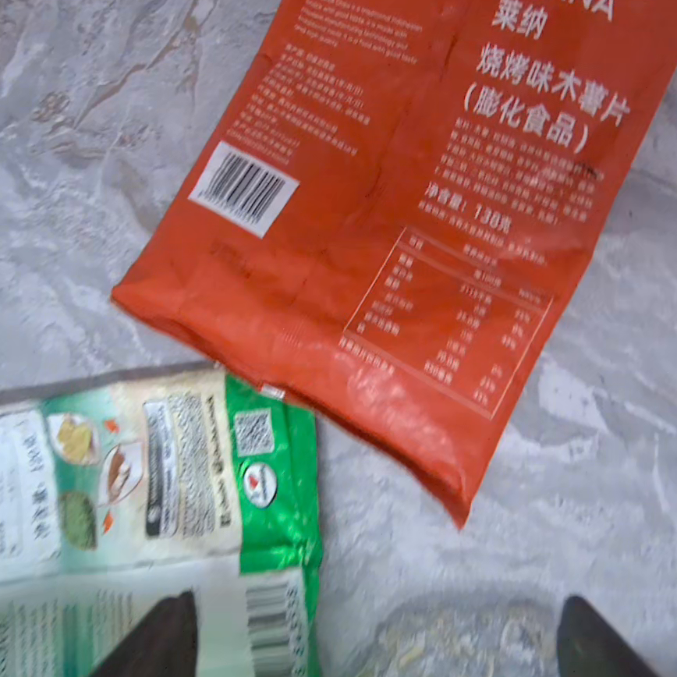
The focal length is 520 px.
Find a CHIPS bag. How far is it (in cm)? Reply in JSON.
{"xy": [367, 255], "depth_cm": 24.3}
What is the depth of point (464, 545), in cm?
24.0
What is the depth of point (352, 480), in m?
0.252
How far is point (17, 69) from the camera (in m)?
0.314
